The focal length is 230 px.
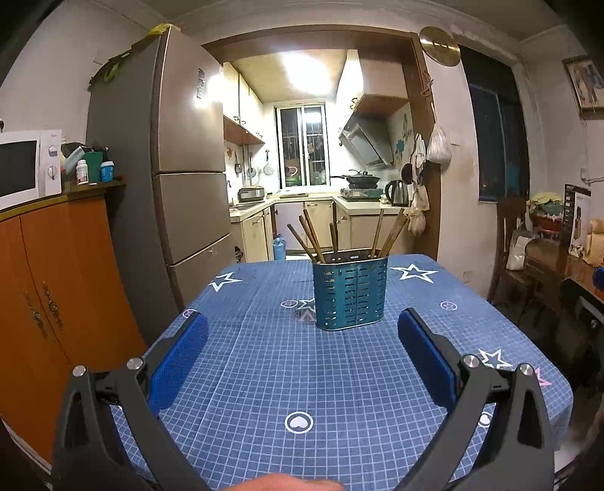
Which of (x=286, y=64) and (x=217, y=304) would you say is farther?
(x=286, y=64)

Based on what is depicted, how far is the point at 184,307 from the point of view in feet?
2.761

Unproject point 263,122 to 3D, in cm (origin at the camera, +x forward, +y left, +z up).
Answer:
(309.7, 60.6, 192.9)

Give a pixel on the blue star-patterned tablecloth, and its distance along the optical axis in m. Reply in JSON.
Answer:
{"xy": [302, 370], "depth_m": 0.342}

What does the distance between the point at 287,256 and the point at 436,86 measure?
2696 millimetres

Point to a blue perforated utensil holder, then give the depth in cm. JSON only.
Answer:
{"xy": [350, 291], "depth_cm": 42.5}

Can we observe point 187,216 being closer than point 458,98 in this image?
Yes

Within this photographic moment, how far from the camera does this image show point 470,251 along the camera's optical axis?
138.7cm

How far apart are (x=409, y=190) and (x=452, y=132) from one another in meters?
0.592

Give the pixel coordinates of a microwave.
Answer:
[26,166]

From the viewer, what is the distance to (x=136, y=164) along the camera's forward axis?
69.3 cm

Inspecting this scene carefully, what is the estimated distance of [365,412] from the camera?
247mm

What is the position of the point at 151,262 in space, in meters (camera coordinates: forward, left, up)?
(0.798, 0.616, -0.049)

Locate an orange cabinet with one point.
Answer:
[57, 287]

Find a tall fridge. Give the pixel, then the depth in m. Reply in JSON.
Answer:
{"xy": [174, 170], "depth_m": 0.766}

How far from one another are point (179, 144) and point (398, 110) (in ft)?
5.957

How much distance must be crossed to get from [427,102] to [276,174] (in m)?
2.611

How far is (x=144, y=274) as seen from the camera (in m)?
0.820

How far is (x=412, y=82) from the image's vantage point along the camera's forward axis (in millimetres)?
1206

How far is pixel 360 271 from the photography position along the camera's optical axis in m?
0.414

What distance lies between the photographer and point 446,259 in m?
1.407
